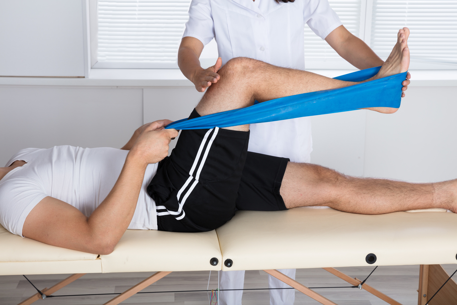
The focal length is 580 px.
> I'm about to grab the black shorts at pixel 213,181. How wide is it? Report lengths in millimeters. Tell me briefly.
The real width of the black shorts at pixel 213,181 is roughly 413 mm.
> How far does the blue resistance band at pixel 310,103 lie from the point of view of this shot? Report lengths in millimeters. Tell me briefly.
The blue resistance band at pixel 310,103 is at a depth of 1673 mm.
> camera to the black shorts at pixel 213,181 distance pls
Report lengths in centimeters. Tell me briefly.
The depth of the black shorts at pixel 213,181 is 171 cm.
